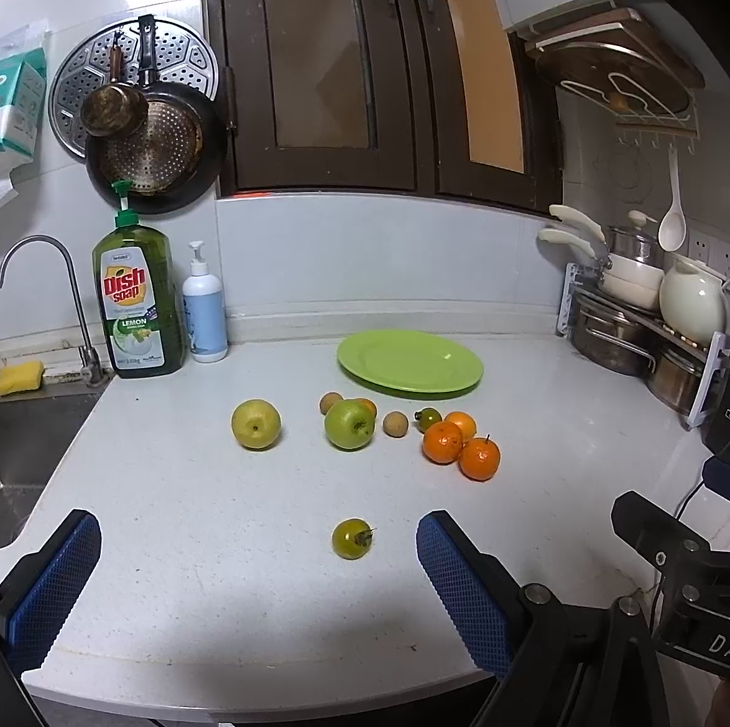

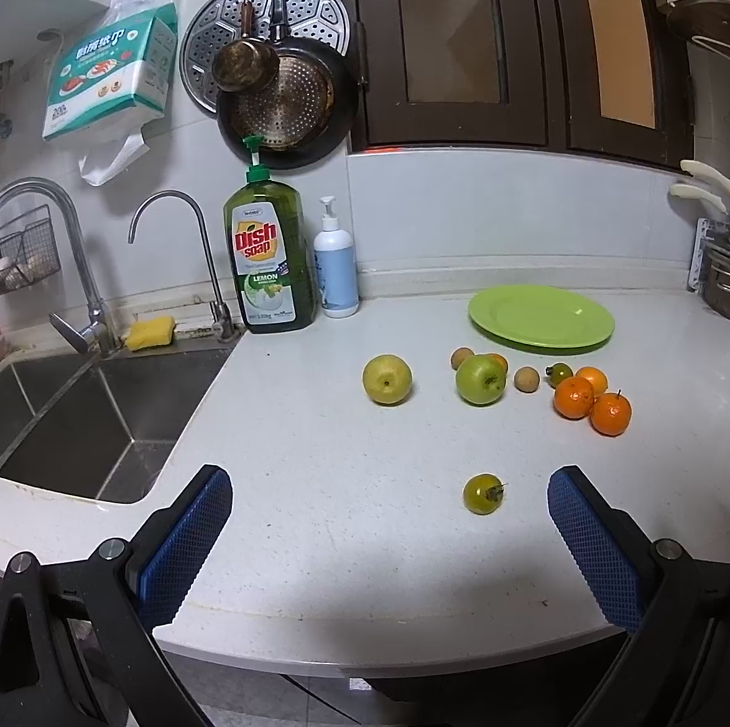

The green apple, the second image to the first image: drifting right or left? Left.
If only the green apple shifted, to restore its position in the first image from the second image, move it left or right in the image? Left.
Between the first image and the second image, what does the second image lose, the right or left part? Right.
